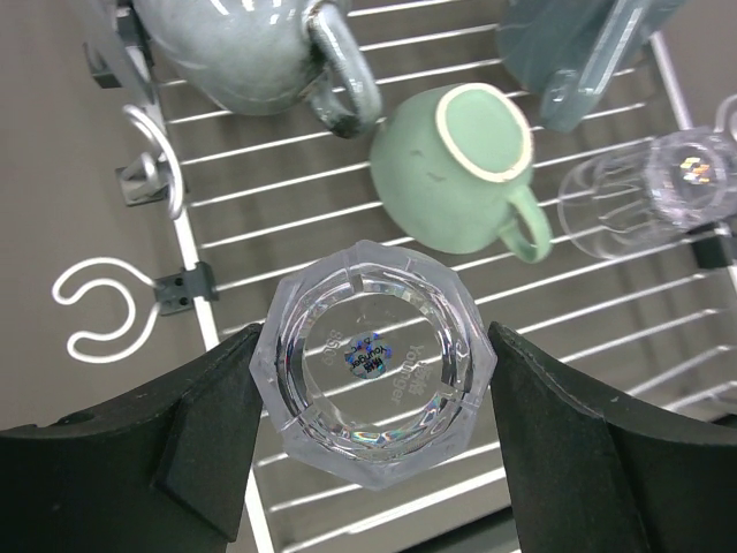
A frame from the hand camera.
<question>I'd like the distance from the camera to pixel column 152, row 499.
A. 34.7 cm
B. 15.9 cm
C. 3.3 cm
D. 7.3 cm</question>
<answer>D. 7.3 cm</answer>
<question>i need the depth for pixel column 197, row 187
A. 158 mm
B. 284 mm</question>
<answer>B. 284 mm</answer>
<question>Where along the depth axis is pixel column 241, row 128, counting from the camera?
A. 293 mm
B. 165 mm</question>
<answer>A. 293 mm</answer>
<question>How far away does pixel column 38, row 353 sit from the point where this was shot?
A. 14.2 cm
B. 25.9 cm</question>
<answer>B. 25.9 cm</answer>
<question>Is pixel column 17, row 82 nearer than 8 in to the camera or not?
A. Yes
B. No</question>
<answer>B. No</answer>
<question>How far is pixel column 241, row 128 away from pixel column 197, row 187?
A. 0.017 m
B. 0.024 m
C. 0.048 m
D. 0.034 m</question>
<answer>C. 0.048 m</answer>
